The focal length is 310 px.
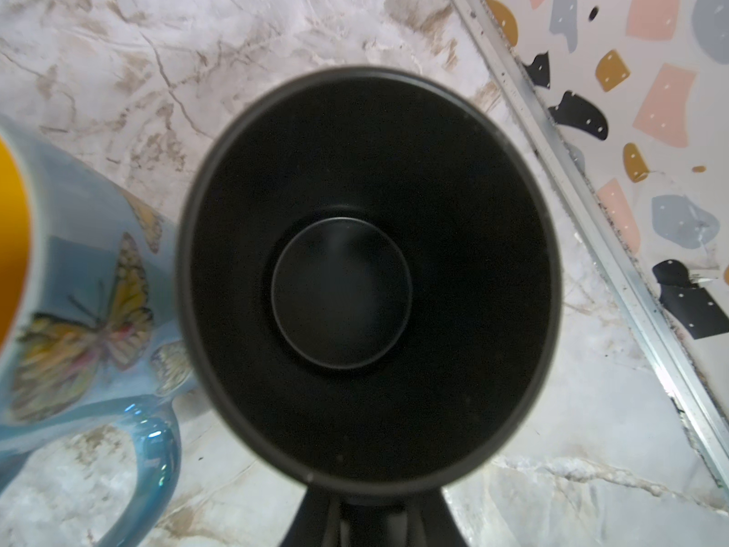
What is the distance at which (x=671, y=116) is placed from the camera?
18.5 centimetres

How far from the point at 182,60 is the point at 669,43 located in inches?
11.75

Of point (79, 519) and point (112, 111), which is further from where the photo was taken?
point (112, 111)

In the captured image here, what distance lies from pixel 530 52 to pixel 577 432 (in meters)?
0.274

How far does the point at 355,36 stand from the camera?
21.0cm

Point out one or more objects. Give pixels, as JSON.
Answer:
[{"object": "black mug", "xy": [367, 265]}]

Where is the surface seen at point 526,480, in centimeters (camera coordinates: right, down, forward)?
(9.0, 10.7, 16.8)

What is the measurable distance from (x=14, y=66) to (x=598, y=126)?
0.398 metres

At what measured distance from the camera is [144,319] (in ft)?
0.304

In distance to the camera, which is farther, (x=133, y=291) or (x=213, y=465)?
(x=213, y=465)

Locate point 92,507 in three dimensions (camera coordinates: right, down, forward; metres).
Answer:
(-0.137, 0.110, 0.158)

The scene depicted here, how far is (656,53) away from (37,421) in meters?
0.316

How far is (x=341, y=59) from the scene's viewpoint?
0.207m

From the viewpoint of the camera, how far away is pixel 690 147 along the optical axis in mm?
182

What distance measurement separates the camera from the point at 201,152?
0.192m

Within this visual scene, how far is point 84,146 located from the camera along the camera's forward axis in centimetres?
19.0

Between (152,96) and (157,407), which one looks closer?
(157,407)

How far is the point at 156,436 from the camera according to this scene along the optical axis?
0.138 m
